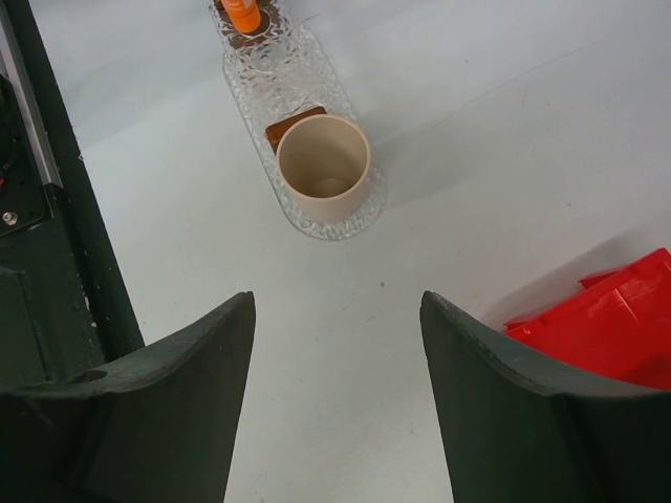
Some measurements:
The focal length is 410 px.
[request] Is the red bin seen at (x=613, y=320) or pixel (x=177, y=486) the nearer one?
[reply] pixel (x=177, y=486)
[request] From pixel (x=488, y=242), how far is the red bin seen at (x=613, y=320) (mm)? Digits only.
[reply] 143
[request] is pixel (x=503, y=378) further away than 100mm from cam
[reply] no
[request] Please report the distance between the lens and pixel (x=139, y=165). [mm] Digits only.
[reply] 463
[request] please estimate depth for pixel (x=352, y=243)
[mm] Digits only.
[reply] 433
